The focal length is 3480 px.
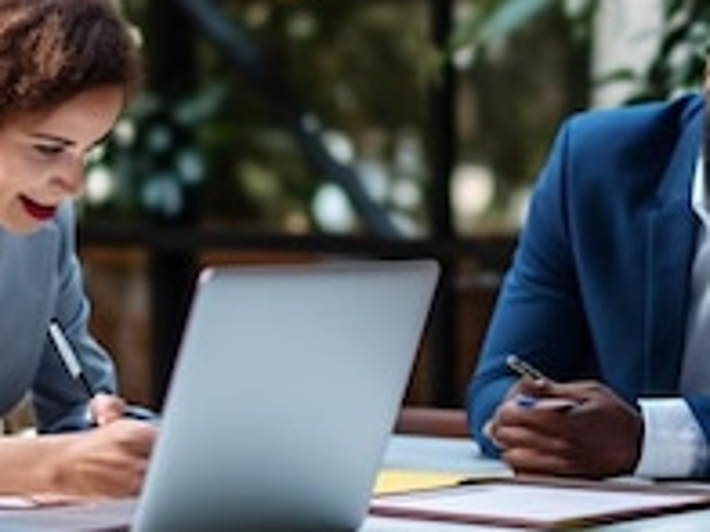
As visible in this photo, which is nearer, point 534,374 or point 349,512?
point 349,512

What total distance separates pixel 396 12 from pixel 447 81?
4.59ft

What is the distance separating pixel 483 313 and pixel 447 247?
430 millimetres

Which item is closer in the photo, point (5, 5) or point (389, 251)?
point (5, 5)

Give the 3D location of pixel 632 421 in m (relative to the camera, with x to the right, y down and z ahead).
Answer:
(0.28, 0.16, 3.57)

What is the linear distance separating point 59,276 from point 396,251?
3.17 m

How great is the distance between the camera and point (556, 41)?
7.98 meters

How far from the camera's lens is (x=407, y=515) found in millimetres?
3199

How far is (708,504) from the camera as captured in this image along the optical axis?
10.9 feet

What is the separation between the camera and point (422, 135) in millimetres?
8386

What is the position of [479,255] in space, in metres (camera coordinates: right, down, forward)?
(0.25, -0.02, 6.93)

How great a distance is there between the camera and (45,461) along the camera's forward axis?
3153 millimetres

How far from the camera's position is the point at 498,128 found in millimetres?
8373

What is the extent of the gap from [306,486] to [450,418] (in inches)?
55.7

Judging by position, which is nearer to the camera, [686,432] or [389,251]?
[686,432]

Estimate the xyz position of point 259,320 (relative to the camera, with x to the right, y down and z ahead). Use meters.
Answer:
(-0.08, 0.04, 2.76)

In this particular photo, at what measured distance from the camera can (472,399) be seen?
156 inches

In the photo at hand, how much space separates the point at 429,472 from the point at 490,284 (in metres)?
3.82

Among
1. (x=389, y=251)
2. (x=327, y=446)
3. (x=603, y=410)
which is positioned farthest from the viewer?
(x=389, y=251)

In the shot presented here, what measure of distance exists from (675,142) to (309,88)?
4.39 m

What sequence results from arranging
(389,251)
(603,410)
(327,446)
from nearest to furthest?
(327,446), (603,410), (389,251)

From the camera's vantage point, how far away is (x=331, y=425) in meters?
2.93

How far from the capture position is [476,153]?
8.46 metres
